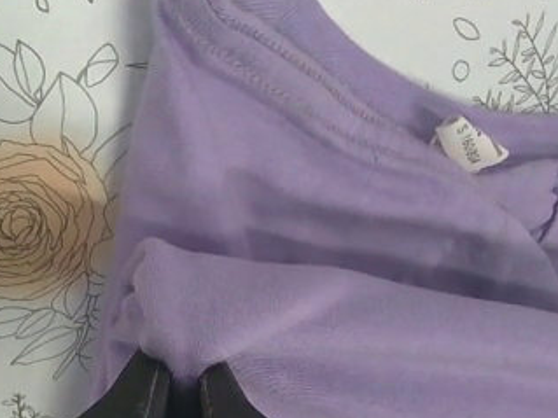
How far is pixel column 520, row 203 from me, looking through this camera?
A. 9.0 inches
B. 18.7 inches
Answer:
A
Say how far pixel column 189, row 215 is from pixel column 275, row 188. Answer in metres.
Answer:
0.026 metres.
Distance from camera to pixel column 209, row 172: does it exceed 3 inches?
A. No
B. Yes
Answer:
B
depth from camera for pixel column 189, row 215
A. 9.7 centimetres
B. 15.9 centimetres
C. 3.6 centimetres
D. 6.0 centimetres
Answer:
B
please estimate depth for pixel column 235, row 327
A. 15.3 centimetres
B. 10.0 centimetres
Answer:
A
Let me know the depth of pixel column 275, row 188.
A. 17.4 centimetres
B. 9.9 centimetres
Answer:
A
